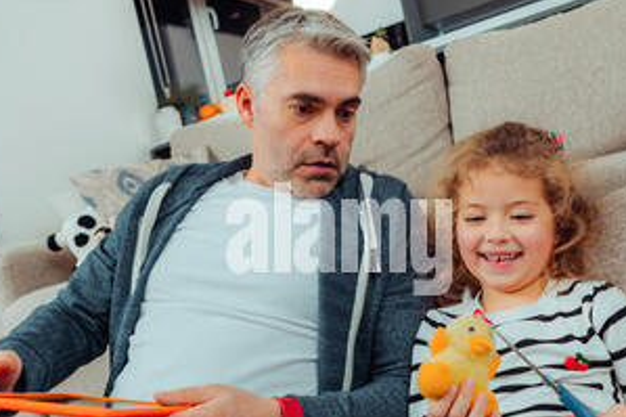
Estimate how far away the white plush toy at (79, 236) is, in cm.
148.0
